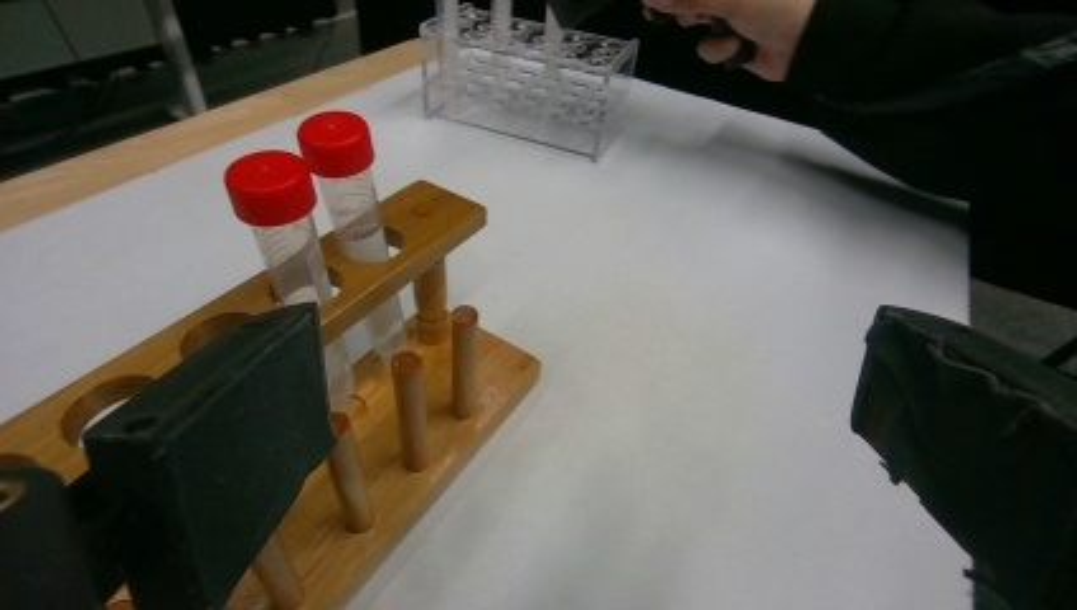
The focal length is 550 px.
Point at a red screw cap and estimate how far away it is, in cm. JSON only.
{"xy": [267, 176], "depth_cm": 14.0}
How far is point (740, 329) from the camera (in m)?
0.307
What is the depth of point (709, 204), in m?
0.402
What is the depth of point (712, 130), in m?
0.495
